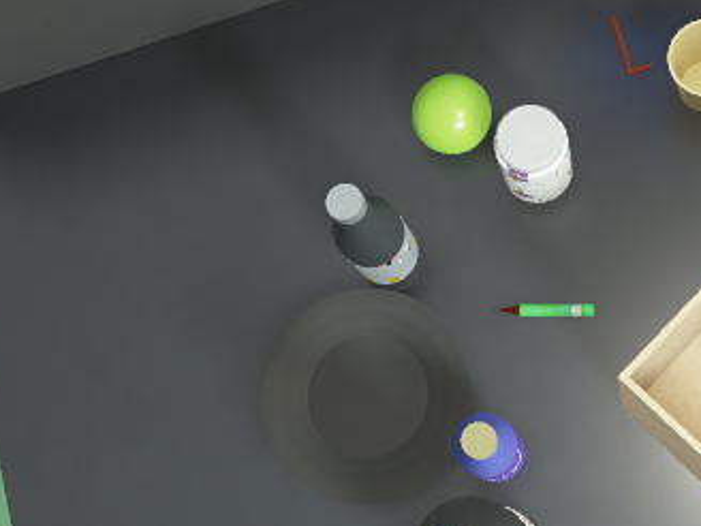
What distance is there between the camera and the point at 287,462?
51.61 inches

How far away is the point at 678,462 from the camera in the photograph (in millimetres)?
1254

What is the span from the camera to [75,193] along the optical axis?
143.0cm

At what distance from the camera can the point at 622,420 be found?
4.175ft
